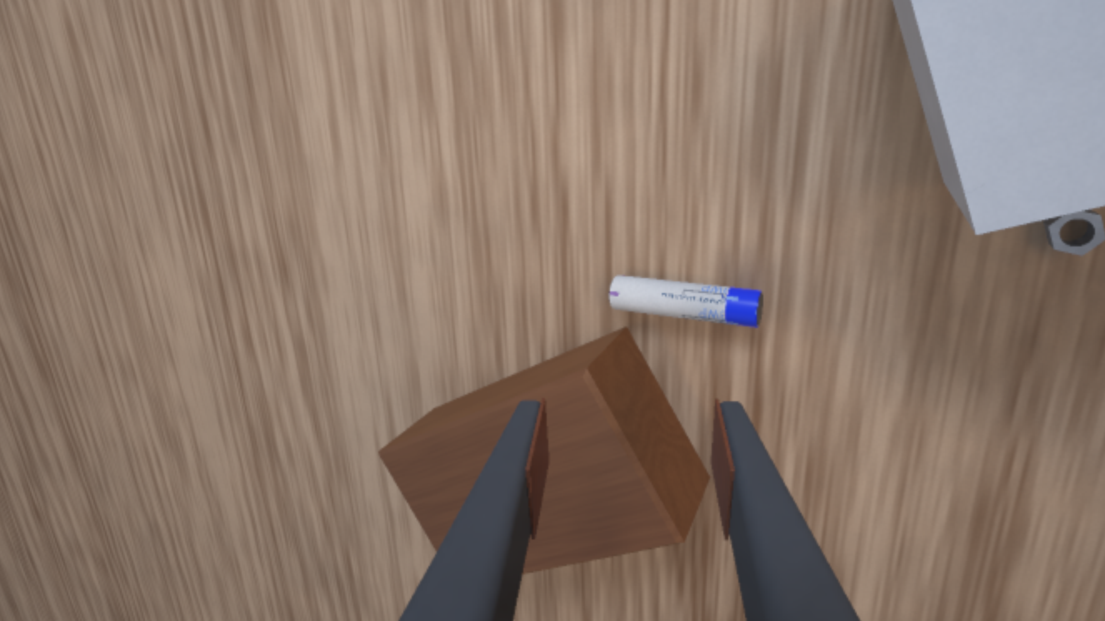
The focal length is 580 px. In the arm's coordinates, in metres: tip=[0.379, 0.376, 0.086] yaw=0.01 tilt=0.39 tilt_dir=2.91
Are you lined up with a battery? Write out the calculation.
Battery: pixel (687, 300)
Spot straight below the gripper: (704, 320)
Error right in the picture ≈ -0.004 m
Error up in the picture ≈ 0.007 m
Picture right, in the arm's axes = (cos(yaw), sin(yaw)) = (cos(0.01), sin(0.01)) = (1.000, 0.010)
Picture up, in the arm's axes = (-sin(yaw), cos(yaw)) = (-0.010, 1.000)
Move = error right × picture right + error up × picture up = -0.004 × (1.000, 0.010) + 0.007 × (-0.010, 1.000) = (-0.004, 0.007) m
Goal = tip + move = (0.379, 0.376) + (-0.004, 0.007) = (0.375, 0.383) m
Length of the move = √((-0.004)² + 0.007²) = 0.008 m
Lined up (within 0.02 m)? 0.008 < 0.02, so yes
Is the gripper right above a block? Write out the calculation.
Block: pixel (595, 453)
Spot straight below the gripper: (704, 320)
Error right in the picture ≈ -0.023 m
Error up in the picture ≈ -0.034 m
Picture right, in the arm's axes = (cos(yaw), sin(yaw)) = (cos(0.01), sin(0.01)) = (1.000, 0.010)
Picture up, in the arm's axes = (-sin(yaw), cos(yaw)) = (-0.010, 1.000)
Move = error right × picture right + error up × picture up = -0.023 × (1.000, 0.010) + (-0.034) × (-0.010, 1.000) = (-0.023, -0.034) m
Goal = tip + move = (0.379, 0.376) + (-0.023, -0.034) = (0.356, 0.342) m
Length of the move = √((-0.023)² + (-0.034)²) = 0.041 m
Lined up (within 0.02 m)? 0.041 ≥ 0.02, so no
